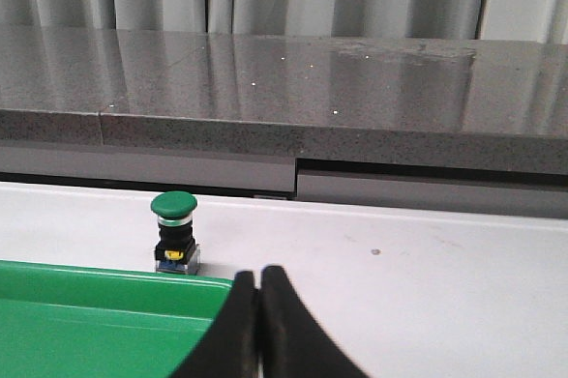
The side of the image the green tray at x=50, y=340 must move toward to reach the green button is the right.
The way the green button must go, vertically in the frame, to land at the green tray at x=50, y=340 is down.
